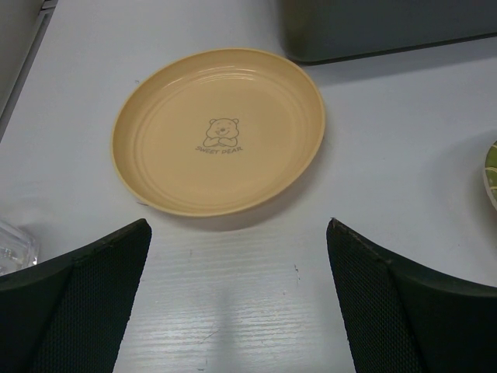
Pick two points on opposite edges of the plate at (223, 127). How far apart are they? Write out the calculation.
Physical size ~ 19.3 cm
Edge pixels: (112, 159), (323, 106)
Apparent size = sqrt((323 - 112)**2 + (159 - 106)**2) = 218 px
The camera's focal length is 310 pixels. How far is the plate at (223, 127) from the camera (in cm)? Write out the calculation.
Distance from the camera = focal length * physical size / apparent size = 310 * 19.3 / 218 = 27.4 cm
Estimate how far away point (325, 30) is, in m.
0.291
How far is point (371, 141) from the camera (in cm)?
27.6
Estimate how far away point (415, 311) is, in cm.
6.8
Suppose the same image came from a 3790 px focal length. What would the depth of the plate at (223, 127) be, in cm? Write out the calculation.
Distance from the camera = focal length * physical size / apparent size = 3790 * 19.3 / 218 = 335.5 cm
